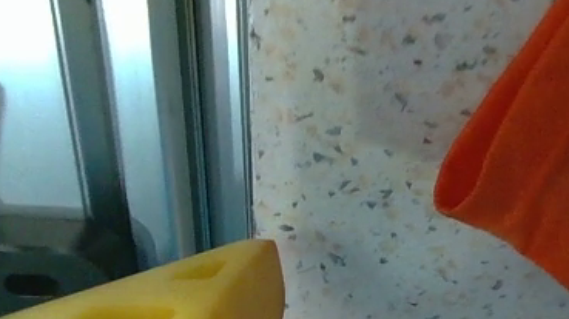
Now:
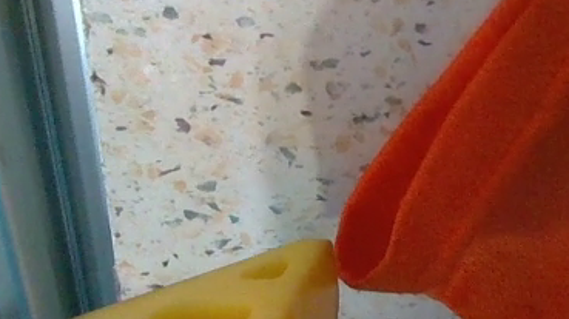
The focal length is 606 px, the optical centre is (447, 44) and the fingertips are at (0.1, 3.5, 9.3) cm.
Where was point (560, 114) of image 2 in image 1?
out of view
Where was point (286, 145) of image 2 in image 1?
[400, 92]
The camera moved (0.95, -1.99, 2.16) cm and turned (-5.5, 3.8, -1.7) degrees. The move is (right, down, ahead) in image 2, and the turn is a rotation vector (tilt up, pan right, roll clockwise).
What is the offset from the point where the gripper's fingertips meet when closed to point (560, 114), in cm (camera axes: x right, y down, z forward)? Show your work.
In image 1: out of view, so can't triangulate
Estimated depth ≈ 9.9 cm
Right of the camera = (x - centre x) · depth / focal length = (560 - 447) · 9.9 / 606 = 1.8 cm
Down from the camera = (y - centre y) · depth / focal length = (114 - 44) · 9.9 / 606 = 1.1 cm
From the fingertips = (right, down, depth) - fingertips = (1.8, 1.1, 9.9) - (0.1, 3.5, 9.3) = (1.7, -2.4, 0.6) cm
Would the fingertips close on that exact spot? no
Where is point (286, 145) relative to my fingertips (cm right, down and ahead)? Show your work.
In image 1: (400, 92)
Lens distortion: small
Corrected for the turn = (400, 92) rotated by (5.5, -3.8, 1.7) degrees = (359, 32)
Shift in y = 32 - 145 = -113 px
Pixels from centre = 32 - 44 = -12 px
Depth = (focal length · move down - pixels from centre · move ahead) / shift = (606 · (-1.99) - (-12) · 2.16) / (-113) = (-1205.94 - (-25.92)) / (-113) = -1180.02 / (-113) = 10.4 cm
Right of the camera = (x - centre x) · depth / focal length = (286 - 447) · 10.4 / 606 = -2.8 cm
Down from the camera = (y - centre y) · depth / focal length = (145 - 44) · 10.4 / 606 = 1.7 cm
From the fingertips = (right, down, depth) - fingertips = (-2.8, 1.7, 10.4) - (0.1, 3.5, 9.3) = (-2.9, -1.8, 1.1) cm
Would the fingertips close on that exact spot? no
